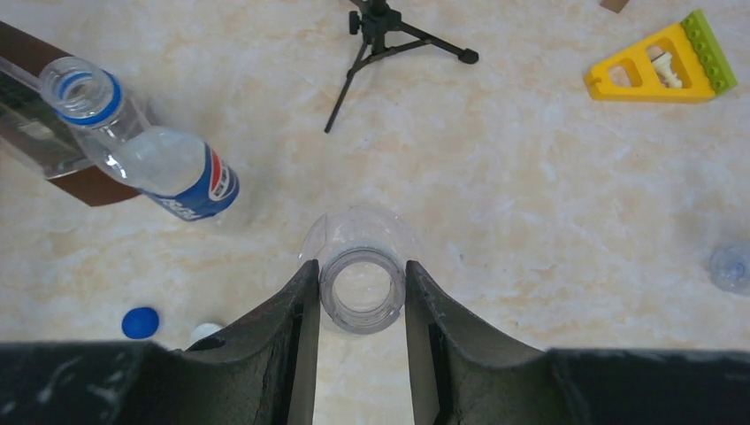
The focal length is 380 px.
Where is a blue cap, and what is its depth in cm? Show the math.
Pixel: (141, 318)
Endpoints: (122, 322), (158, 322)
Size in pixels = 158 - 122 = 36 px
Actual size: about 3.2 cm
Distance from the camera = focal length * actual size / size in pixels = 380 * 3.2 / 36 = 33.8 cm
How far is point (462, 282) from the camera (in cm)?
38.1
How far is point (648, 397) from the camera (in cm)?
3.2
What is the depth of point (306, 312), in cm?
10.0
